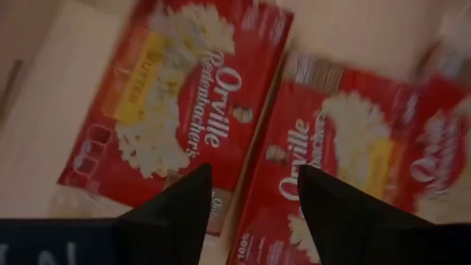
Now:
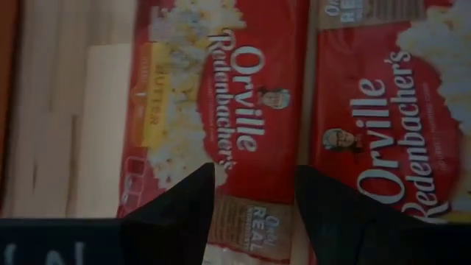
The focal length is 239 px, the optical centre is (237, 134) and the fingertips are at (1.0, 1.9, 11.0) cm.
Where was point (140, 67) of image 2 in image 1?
[131, 46]
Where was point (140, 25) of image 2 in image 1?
[142, 9]
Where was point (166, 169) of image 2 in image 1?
[133, 144]
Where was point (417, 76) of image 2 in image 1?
[326, 128]
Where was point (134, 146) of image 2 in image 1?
[103, 116]
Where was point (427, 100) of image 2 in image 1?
[327, 143]
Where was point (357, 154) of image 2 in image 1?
[284, 165]
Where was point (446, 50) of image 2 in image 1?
[343, 118]
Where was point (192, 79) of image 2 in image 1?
[179, 76]
